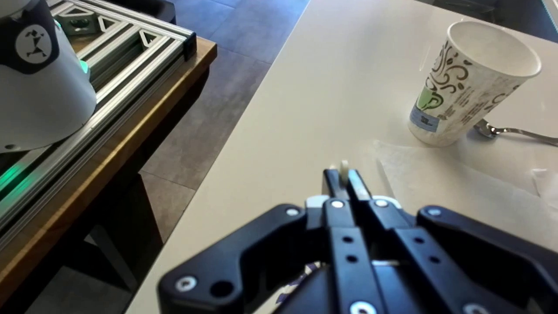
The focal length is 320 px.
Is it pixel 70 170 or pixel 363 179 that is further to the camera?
pixel 70 170

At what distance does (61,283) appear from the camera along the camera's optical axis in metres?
0.956

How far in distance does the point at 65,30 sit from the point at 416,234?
2.089 feet

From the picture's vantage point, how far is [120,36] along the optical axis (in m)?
0.507

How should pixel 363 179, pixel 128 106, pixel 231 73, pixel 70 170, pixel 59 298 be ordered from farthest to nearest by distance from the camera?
pixel 231 73 → pixel 59 298 → pixel 128 106 → pixel 70 170 → pixel 363 179

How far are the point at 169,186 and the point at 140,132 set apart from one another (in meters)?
0.833

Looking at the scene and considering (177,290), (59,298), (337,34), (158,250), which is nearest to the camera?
(177,290)

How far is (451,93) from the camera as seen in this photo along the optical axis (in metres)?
0.309

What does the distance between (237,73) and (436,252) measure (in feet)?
5.601

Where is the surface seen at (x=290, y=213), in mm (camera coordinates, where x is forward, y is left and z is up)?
(119, -3, -20)

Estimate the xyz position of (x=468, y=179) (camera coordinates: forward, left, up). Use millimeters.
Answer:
(343, -201, -22)

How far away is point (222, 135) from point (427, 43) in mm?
1063

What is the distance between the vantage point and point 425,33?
0.525 m

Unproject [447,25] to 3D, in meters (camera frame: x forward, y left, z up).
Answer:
(0.553, -0.287, 0.229)

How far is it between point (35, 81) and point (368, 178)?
34.7 centimetres

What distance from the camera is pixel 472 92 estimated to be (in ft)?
0.969

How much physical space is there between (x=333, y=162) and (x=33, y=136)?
1.074ft

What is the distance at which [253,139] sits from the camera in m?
0.333

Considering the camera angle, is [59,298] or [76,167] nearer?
[76,167]

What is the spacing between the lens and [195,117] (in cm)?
147.8

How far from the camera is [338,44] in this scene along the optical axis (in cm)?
46.8

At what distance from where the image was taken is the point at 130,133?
1.452ft

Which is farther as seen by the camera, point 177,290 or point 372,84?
point 372,84
